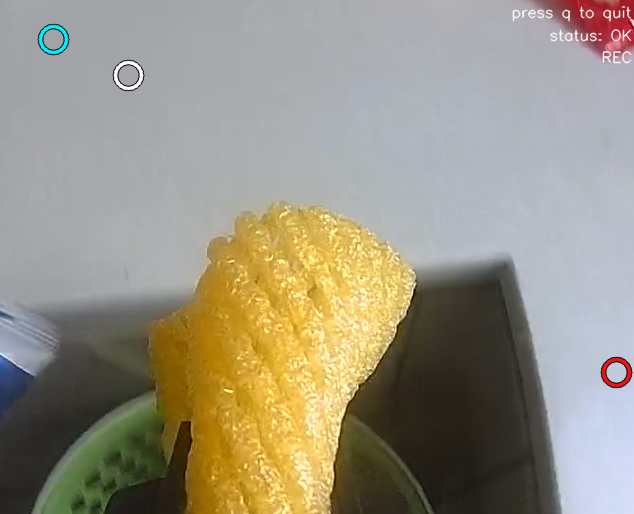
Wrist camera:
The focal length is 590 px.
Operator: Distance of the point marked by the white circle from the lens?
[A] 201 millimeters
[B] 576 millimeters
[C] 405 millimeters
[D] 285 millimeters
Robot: [D] 285 millimeters
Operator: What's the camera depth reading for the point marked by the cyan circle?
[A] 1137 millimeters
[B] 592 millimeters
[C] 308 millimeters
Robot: [C] 308 millimeters
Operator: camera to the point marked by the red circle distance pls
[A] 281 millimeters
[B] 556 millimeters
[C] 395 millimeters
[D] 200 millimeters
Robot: [D] 200 millimeters
